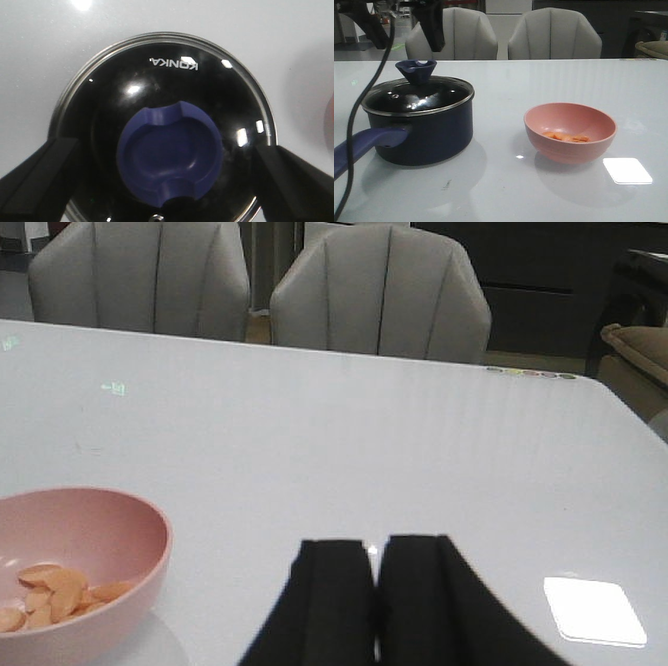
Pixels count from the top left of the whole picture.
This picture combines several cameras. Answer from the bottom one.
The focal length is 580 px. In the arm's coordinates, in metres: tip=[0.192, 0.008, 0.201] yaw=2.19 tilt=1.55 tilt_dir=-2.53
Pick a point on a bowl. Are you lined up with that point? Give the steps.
Bowl: pixel (58, 649)
Going straight down, the gripper lands at: (377, 581)
Offset right in the image ~ -0.143 m
Offset up in the image ~ 0.123 m (measured parallel to the ground, though from here the point appears below the landing spot)
Image right, in the arm's axes = (cos(yaw), sin(yaw)) = (cos(2.19), sin(2.19)) = (-0.580, 0.814)
Image up, in the arm's axes = (-sin(yaw), cos(yaw)) = (-0.814, -0.580)
Move = offset right * image right + offset up * image up = -0.143 * (-0.580, 0.814) + 0.123 * (-0.814, -0.580) = (-0.017, -0.188) m
Target = tip + move = (0.192, 0.008) + (-0.017, -0.188) = (0.175, -0.180) m
Distance to move = sqrt((-0.017)**2 + (-0.188)**2) = 0.189 m
Lined up (within 0.02 m)? 0.189 >= 0.02, so no
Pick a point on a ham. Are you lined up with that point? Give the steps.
Ham: pixel (52, 595)
Going straight down, the gripper lands at: (377, 581)
Offset right in the image ~ -0.183 m
Offset up in the image ~ 0.191 m (measured parallel to the ground, though from here the point appears below the landing spot)
Image right, in the arm's axes = (cos(yaw), sin(yaw)) = (cos(2.19), sin(2.19)) = (-0.580, 0.814)
Image up, in the arm's axes = (-sin(yaw), cos(yaw)) = (-0.814, -0.580)
Move = offset right * image right + offset up * image up = -0.183 * (-0.580, 0.814) + 0.191 * (-0.814, -0.580) = (-0.049, -0.260) m
Target = tip + move = (0.192, 0.008) + (-0.049, -0.260) = (0.143, -0.252) m
Distance to move = sqrt((-0.049)**2 + (-0.260)**2) = 0.265 m
Lined up (within 0.02 m)? 0.265 >= 0.02, so no
